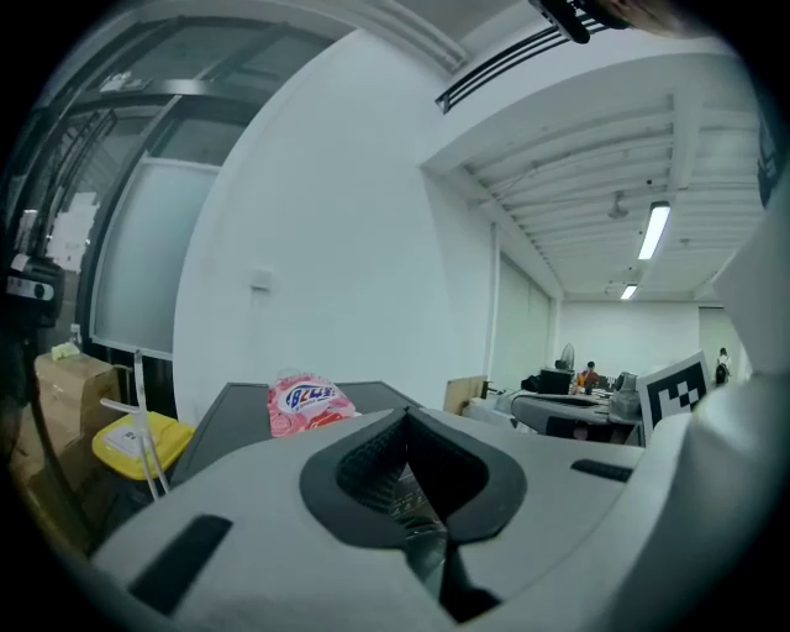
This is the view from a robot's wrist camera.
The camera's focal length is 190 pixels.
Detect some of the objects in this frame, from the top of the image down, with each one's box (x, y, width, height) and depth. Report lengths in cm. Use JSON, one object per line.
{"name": "black computer monitor", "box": [538, 369, 36, 26], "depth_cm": 186.0}
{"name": "pink detergent bag", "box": [268, 373, 88, 64], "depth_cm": 39.8}

